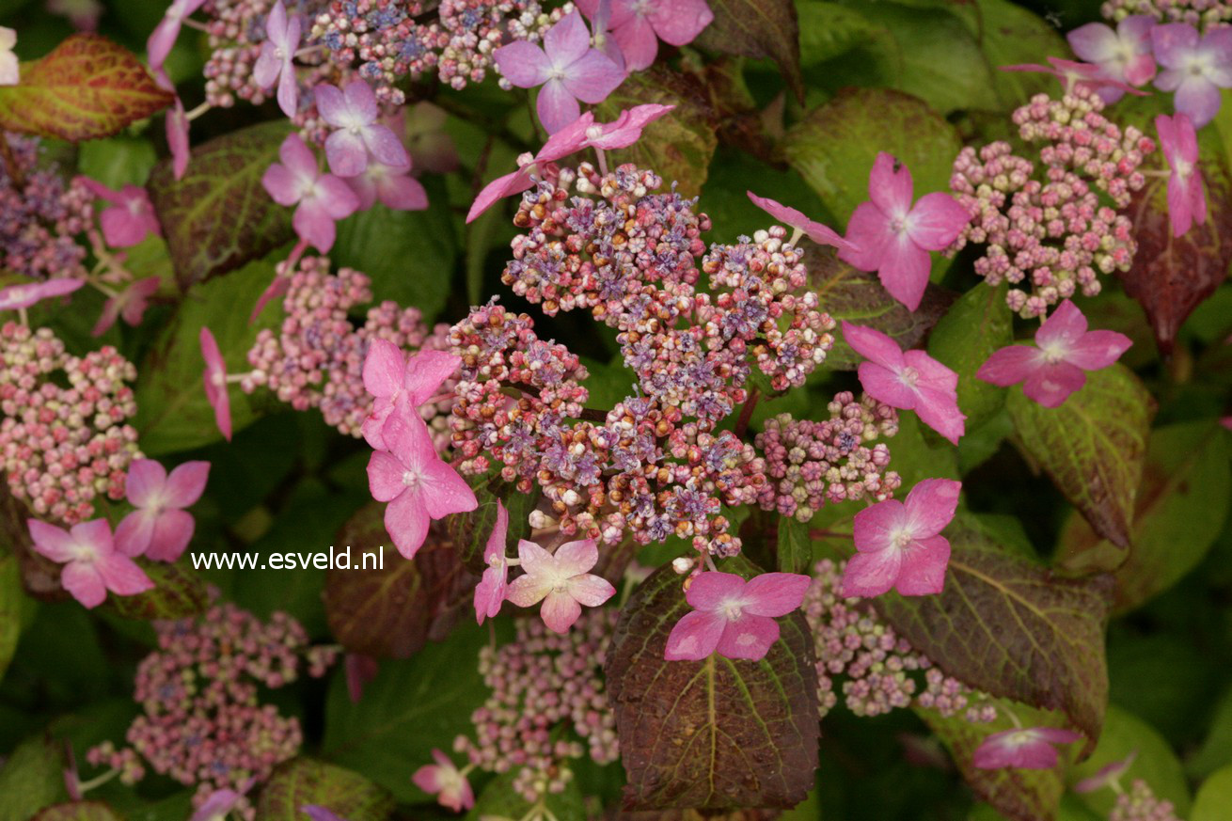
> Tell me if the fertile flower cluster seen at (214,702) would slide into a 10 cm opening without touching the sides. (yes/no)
yes
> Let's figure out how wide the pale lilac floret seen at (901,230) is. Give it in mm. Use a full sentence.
The span of the pale lilac floret seen at (901,230) from edge to edge is 29 mm.
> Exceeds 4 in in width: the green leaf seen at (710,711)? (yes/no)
no
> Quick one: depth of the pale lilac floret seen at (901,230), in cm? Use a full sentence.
The distance between the lens and the pale lilac floret seen at (901,230) is 34.6 cm.
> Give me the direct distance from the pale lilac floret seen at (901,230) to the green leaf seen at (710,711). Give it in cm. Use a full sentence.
The Euclidean distance from the pale lilac floret seen at (901,230) to the green leaf seen at (710,711) measures 10.8 cm.
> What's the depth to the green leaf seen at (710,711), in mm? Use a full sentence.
The green leaf seen at (710,711) sits 327 mm from the camera.
